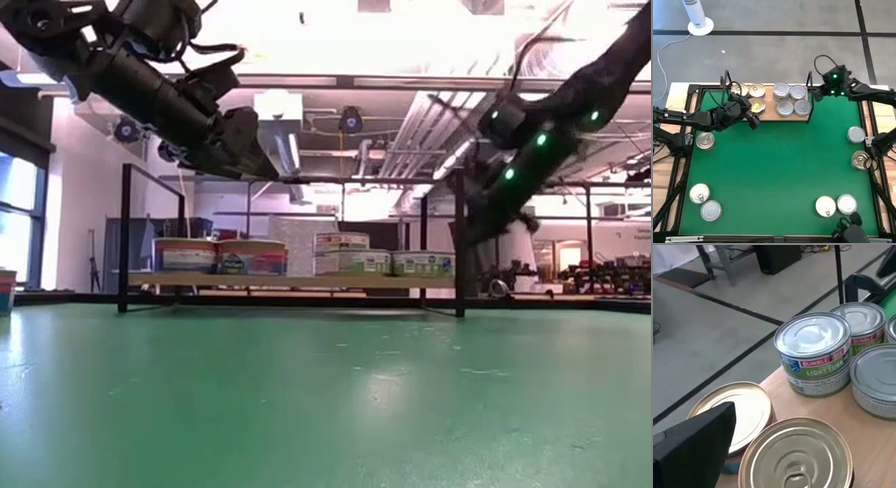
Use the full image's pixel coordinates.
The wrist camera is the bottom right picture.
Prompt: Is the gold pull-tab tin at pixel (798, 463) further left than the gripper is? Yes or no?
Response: yes

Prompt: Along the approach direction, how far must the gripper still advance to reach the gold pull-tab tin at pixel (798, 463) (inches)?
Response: 2.1 in more.

